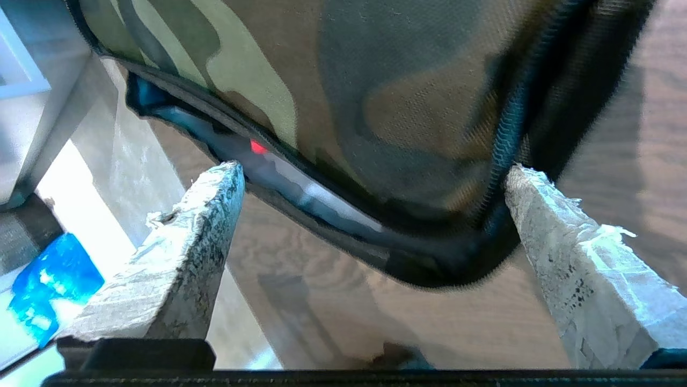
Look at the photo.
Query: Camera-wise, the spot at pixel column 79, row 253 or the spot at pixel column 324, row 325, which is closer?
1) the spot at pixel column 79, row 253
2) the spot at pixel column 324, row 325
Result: 2)
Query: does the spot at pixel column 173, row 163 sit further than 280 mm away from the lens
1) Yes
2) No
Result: 1)
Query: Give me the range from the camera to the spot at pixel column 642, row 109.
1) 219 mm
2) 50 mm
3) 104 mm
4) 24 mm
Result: 1)
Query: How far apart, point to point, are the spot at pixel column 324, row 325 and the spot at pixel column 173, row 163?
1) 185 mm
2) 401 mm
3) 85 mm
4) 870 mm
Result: 2)
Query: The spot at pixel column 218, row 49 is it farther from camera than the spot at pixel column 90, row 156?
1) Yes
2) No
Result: 2)
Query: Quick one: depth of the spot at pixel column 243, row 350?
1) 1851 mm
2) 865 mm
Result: 2)
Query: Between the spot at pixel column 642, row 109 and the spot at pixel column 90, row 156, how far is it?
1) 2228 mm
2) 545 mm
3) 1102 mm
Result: 3)
